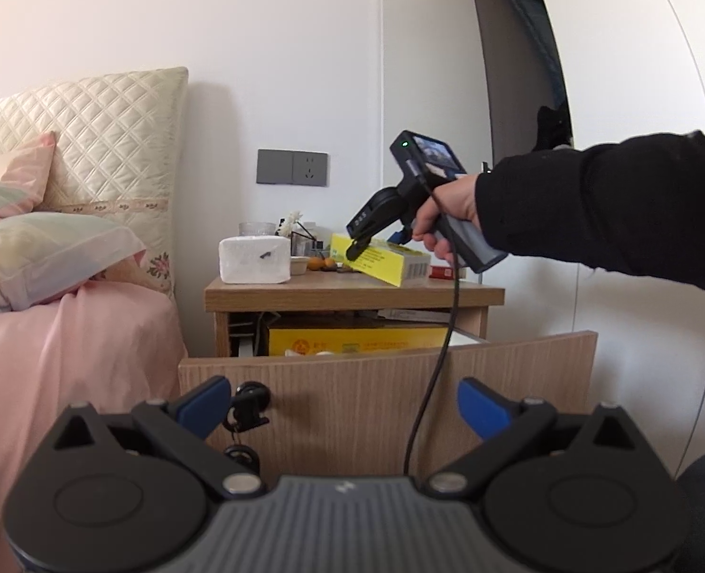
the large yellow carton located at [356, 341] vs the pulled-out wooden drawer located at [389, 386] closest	pulled-out wooden drawer
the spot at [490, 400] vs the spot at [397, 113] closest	spot at [490, 400]
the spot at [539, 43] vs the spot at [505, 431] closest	spot at [505, 431]
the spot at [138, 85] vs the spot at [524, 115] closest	spot at [138, 85]
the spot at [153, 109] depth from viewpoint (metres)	0.60
